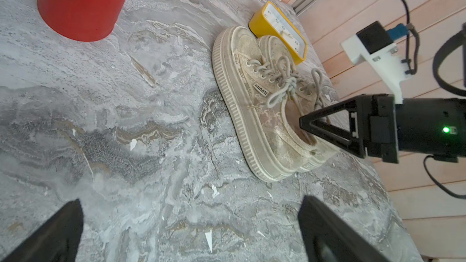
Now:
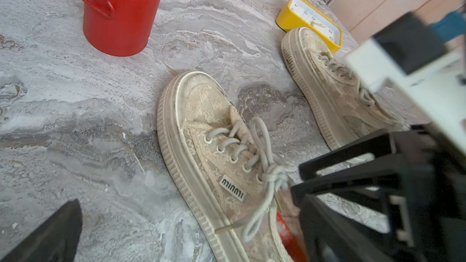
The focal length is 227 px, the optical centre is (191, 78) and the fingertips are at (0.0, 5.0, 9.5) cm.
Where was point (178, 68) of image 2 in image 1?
[144, 61]
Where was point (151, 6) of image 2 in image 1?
out of view
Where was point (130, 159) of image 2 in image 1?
[78, 159]
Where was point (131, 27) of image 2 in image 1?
[94, 11]
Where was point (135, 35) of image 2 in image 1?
[99, 20]
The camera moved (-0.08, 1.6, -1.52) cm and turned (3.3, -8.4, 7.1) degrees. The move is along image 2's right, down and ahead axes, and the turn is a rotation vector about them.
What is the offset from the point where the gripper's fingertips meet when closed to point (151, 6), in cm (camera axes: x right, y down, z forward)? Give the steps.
In image 1: out of view, so can't triangulate
Estimated depth: about 26.4 cm
Right of the camera: about -4.7 cm
Down from the camera: about -7.8 cm
From the fingertips = (right, down, depth) - fingertips = (-4.7, -7.8, 26.4) - (0.0, 5.0, 9.5) = (-4.7, -12.8, 16.9) cm
Between the fingers? no
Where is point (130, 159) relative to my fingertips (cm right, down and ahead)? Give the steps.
In image 1: (78, 159)
Lens distortion: small
Corrected for the turn = (78, 159) rotated by (-3.3, 8.4, -7.1) degrees = (126, 180)
Parallax in y = 180 - 159 = 21 px
Pixels from centre = 180 - 78 = 102 px
Depth = (focal length * move down - pixels from centre * move ahead) / parallax = (227 * 1.6 - 102 * (-1.52)) / 21 = (363.2 - (-155.04)) / 21 = 518.24 / 21 = 24.7 cm
Right of the camera: about -6.6 cm
Down from the camera: about 8.2 cm
From the fingertips = (right, down, depth) - fingertips = (-6.6, 8.2, 24.7) - (0.0, 5.0, 9.5) = (-6.6, 3.2, 15.2) cm
Between the fingers? no
